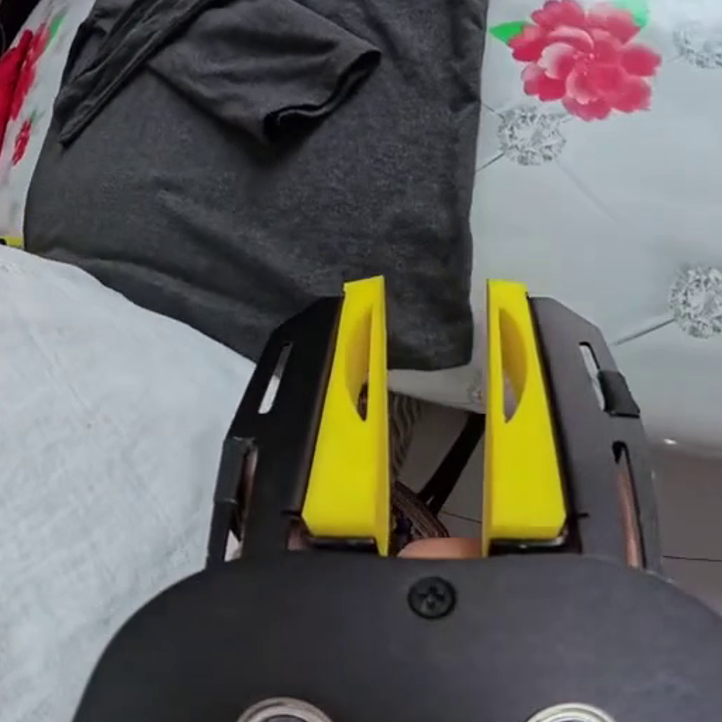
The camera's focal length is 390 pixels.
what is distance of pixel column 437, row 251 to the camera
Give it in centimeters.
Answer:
~18.3 cm
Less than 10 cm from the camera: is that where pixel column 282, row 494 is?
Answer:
yes
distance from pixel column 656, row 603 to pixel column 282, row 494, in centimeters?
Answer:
~6.3 cm
